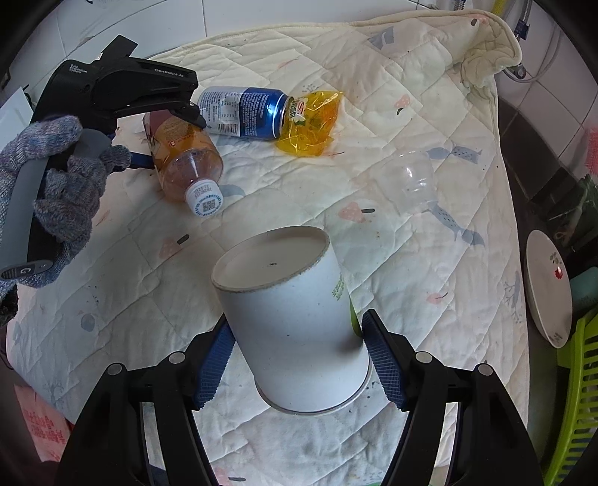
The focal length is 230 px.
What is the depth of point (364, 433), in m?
0.134
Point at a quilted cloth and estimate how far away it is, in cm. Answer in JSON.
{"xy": [439, 274], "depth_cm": 19.4}
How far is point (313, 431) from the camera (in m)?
0.136
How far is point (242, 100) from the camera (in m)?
0.204
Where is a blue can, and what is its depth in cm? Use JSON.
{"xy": [231, 110], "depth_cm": 21.1}
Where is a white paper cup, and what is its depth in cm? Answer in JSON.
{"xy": [283, 294], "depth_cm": 8.3}
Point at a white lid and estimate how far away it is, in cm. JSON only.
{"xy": [204, 198], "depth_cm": 17.1}
